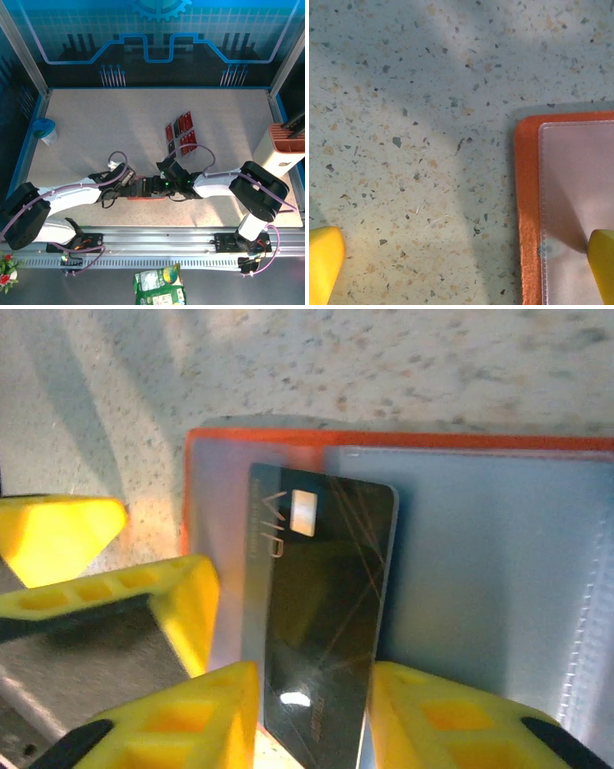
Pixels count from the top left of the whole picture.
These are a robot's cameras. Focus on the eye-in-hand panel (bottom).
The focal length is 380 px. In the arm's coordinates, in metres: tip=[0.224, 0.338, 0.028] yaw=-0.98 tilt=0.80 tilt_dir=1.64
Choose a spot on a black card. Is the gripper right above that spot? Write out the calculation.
Black card: at (316, 597)
Spot straight below the gripper: (342, 667)
Gap right in the image ≈ -0.010 m
Gap up in the image ≈ 0.018 m
Image right, in the arm's axes = (cos(yaw), sin(yaw)) = (cos(-0.98), sin(-0.98)) = (0.557, -0.830)
Image up, in the arm's axes = (-sin(yaw), cos(yaw)) = (0.830, 0.557)
Move = gap right * image right + gap up * image up = -0.010 * (0.557, -0.830) + 0.018 * (0.830, 0.557) = (0.009, 0.018) m
Goal = tip + move = (0.224, 0.338) + (0.009, 0.018) = (0.233, 0.356) m
Length of the move = sqrt(0.009^2 + 0.018^2) = 0.02012 m
Lined up (within 0.02 m)? 0.02012 >= 0.02, so no
